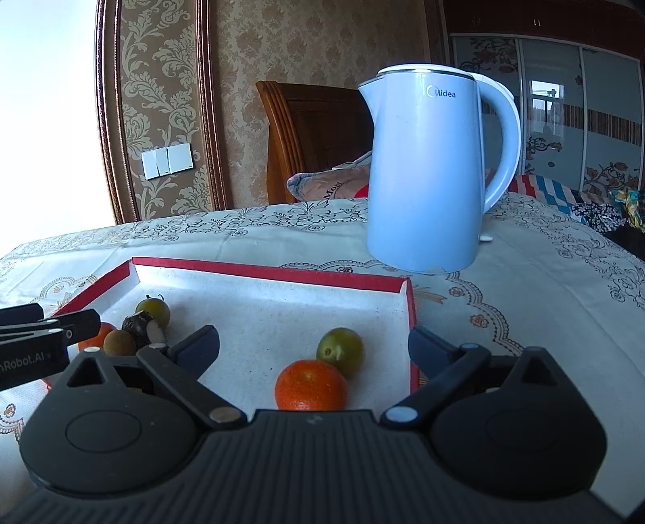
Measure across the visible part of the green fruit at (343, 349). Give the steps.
True size ≈ 3.2 cm
Edges: (323, 336), (362, 362)
Size in pixels = sqrt((362 - 323)^2 + (362 - 336)^2) = 47 px
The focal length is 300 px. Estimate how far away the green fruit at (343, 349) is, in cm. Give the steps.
Distance from the camera = focal length * true size / size in pixels = 300 * 3.2 / 47 = 20.4 cm
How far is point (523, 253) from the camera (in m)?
0.346
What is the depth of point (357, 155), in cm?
147.0
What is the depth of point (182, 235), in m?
0.480
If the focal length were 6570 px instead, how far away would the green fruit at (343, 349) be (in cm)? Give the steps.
Distance from the camera = focal length * true size / size in pixels = 6570 * 3.2 / 47 = 447.3 cm
